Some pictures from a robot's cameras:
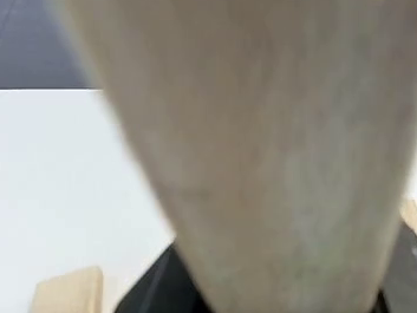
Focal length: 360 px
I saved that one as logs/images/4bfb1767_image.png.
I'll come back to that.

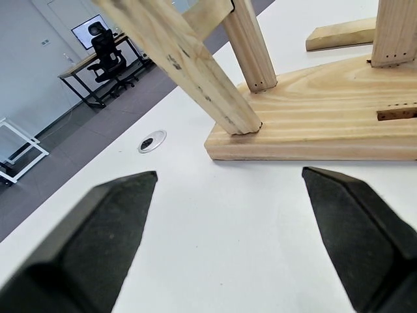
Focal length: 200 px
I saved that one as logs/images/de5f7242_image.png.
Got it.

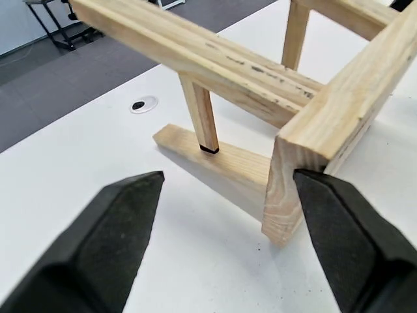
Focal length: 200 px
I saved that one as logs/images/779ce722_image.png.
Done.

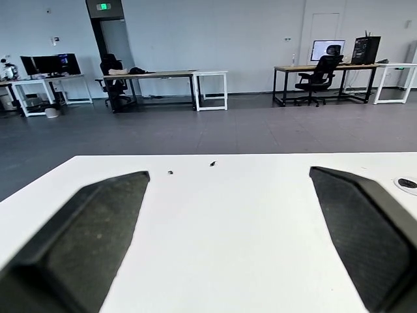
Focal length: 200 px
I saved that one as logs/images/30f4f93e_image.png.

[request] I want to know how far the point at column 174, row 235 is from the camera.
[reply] About 28.0 centimetres
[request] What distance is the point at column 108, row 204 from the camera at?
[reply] About 6.5 centimetres
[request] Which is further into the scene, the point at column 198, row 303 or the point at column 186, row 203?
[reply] The point at column 186, row 203
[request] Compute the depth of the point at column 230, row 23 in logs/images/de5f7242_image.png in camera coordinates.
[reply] About 22.5 centimetres
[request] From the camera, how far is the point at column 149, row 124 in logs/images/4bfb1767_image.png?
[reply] About 4.1 centimetres
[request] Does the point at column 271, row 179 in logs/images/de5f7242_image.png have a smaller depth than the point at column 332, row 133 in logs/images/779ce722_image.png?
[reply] No
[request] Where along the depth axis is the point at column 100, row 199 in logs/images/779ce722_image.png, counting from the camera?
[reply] About 6.4 centimetres
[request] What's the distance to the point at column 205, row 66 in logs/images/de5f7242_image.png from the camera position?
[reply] About 15.7 centimetres
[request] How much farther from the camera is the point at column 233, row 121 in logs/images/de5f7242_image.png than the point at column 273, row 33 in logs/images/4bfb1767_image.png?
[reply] 17.4 centimetres
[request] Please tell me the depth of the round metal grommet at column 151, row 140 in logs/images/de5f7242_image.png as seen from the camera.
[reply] About 37.9 centimetres
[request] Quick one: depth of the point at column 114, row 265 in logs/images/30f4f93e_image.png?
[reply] About 6.5 centimetres
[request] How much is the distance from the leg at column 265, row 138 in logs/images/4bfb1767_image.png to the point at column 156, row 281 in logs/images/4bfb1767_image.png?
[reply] About 3.7 centimetres
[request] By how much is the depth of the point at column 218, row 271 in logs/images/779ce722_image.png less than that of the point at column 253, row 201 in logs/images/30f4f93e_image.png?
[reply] 14.9 centimetres
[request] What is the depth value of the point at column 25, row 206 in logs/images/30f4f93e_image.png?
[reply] About 36.5 centimetres
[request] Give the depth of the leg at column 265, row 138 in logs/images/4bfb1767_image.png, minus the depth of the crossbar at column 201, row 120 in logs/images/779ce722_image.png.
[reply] -18.0 centimetres
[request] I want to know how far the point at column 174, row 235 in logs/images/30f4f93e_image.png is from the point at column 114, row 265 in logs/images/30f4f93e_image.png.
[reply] About 22.7 centimetres
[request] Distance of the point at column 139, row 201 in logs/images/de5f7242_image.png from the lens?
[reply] About 8.1 centimetres
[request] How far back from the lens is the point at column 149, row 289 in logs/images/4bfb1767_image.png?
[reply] About 6.2 centimetres
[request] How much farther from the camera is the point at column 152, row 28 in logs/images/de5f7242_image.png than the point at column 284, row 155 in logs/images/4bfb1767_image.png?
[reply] 9.5 centimetres
